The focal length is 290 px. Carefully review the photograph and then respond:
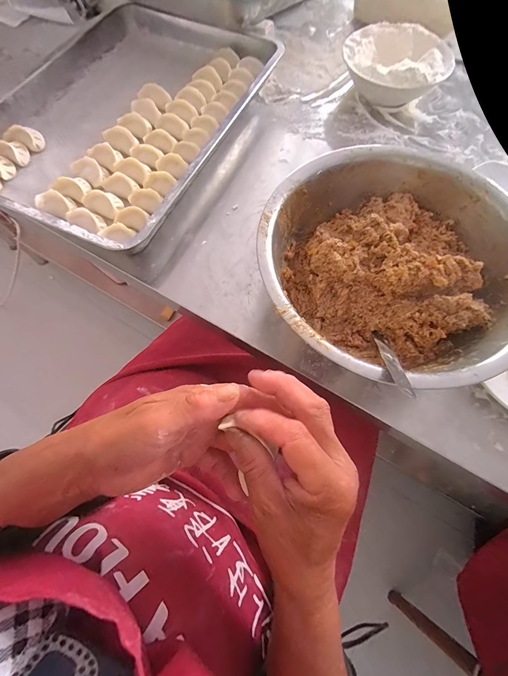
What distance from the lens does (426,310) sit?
0.30 metres

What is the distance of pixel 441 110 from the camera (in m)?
0.49

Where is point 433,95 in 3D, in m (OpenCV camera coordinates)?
(0.309, -0.418, 0.503)

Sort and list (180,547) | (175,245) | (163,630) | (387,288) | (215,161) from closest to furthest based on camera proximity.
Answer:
(163,630) → (180,547) → (387,288) → (175,245) → (215,161)

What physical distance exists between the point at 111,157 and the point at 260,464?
480 millimetres

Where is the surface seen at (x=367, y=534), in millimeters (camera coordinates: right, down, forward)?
(333, 575, 856)

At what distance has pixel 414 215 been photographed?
35.0 centimetres

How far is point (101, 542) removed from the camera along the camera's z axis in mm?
211

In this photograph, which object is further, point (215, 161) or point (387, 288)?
point (215, 161)

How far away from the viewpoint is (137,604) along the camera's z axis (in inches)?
7.59

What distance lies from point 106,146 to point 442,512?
3.576ft

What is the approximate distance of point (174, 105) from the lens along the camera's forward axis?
46.5cm

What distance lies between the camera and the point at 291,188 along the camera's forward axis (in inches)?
12.82

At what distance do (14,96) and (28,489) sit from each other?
595mm

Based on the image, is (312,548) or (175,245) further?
(175,245)

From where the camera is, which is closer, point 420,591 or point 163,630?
point 163,630

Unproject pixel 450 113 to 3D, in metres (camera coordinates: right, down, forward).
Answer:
(0.329, -0.377, 0.490)

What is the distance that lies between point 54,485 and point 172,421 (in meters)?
0.09

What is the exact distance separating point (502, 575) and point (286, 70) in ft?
3.07

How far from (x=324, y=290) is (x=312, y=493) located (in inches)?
9.11

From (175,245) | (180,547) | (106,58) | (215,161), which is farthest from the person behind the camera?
(106,58)

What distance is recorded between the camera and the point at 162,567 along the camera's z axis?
0.700ft

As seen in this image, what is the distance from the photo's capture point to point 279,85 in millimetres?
517
